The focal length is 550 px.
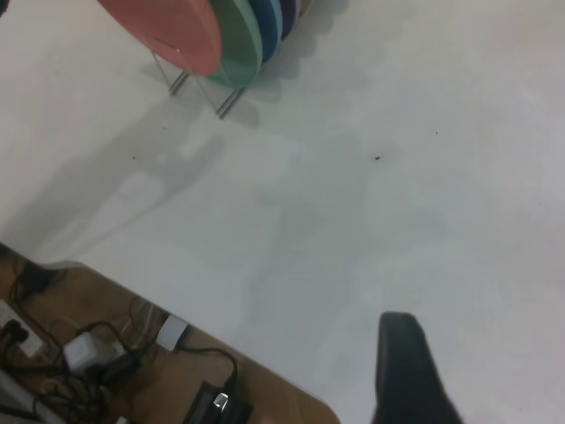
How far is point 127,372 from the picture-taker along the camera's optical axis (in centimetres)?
147.6

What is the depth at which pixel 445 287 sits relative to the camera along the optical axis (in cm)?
50.0

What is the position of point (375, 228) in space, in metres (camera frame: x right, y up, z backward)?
(0.092, -0.016, -0.546)

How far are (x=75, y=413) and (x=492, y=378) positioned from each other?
1249 mm

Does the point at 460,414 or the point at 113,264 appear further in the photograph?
the point at 113,264

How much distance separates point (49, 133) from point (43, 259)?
0.191 m

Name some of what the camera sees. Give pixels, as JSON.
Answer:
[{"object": "rack", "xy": [189, 80]}, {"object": "pink plate", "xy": [161, 21]}]

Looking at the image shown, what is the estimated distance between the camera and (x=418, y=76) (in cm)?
62.2

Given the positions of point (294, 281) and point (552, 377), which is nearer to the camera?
point (552, 377)

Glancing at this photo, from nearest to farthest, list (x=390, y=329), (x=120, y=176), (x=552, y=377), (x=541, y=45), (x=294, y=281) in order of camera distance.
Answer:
(x=390, y=329)
(x=552, y=377)
(x=294, y=281)
(x=541, y=45)
(x=120, y=176)

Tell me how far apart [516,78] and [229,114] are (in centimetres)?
32.3

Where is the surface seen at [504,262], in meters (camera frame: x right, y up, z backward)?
(0.199, -0.045, -0.498)

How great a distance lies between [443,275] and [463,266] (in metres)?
0.020

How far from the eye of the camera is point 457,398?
17.92 inches

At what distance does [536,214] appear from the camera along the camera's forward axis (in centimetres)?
51.1

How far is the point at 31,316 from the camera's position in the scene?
1656mm

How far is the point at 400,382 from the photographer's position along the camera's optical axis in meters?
0.094

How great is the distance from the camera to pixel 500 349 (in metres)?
0.464
